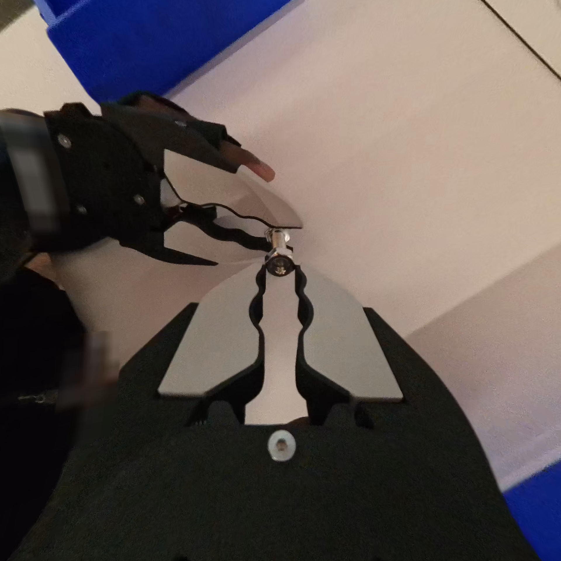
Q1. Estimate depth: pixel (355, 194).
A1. 24.5 cm

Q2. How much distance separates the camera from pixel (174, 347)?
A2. 7.4 cm

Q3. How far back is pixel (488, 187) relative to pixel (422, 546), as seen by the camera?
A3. 19.0 cm

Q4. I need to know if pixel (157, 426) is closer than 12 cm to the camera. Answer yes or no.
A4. yes

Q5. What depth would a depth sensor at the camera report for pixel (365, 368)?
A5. 6.8 cm

